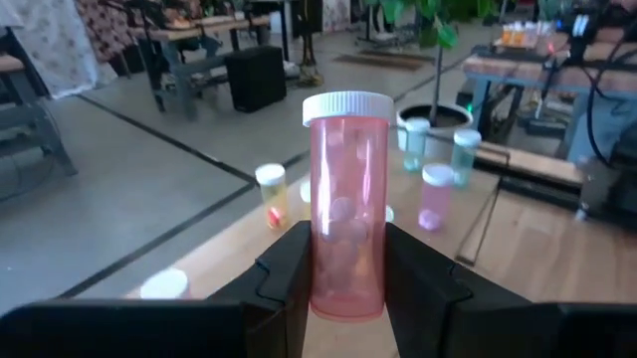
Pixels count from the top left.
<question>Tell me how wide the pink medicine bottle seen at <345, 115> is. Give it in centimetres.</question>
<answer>It's about 2.2cm across.</answer>
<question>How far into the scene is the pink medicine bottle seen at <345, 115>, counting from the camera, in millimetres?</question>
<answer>It's about 92mm away.</answer>
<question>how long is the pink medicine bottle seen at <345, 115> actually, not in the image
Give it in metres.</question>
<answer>0.065m or so.</answer>
